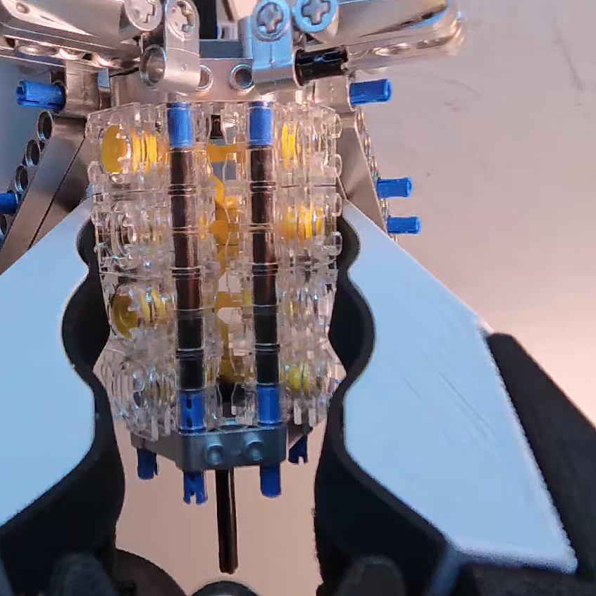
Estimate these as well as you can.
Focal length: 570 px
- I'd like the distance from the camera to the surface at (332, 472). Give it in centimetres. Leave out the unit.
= 7.7
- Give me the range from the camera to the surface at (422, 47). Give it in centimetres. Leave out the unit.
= 10.5
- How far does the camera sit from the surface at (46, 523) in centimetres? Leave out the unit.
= 6.4
